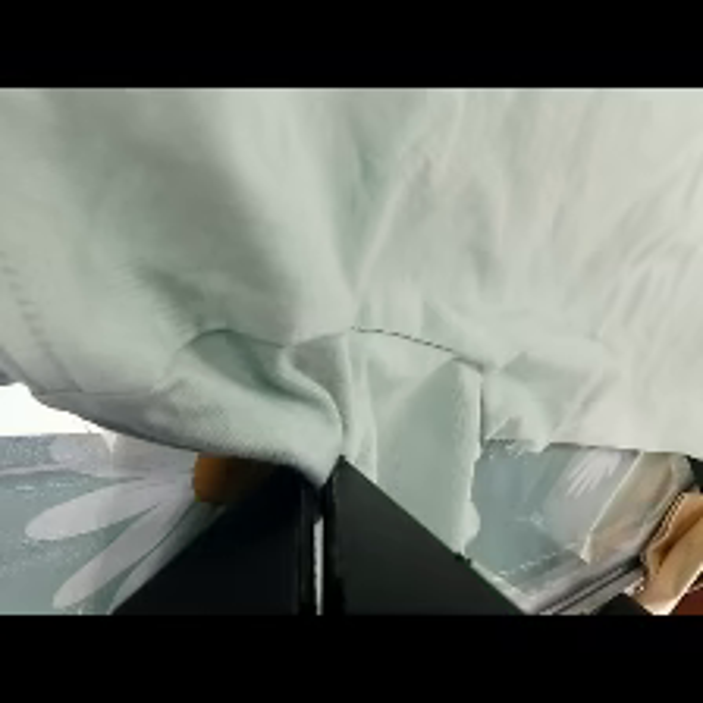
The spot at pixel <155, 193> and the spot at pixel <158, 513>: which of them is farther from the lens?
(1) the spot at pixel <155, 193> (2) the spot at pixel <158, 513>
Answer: (2)
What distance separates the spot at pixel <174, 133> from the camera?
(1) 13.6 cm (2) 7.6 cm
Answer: (1)
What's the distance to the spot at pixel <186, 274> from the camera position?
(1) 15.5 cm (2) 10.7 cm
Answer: (1)
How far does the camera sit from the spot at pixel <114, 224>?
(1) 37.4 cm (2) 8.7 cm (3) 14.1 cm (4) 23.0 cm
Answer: (3)
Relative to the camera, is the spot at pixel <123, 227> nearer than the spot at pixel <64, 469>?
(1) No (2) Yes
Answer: (2)
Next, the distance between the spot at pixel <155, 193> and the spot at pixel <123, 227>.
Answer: 0.9 cm
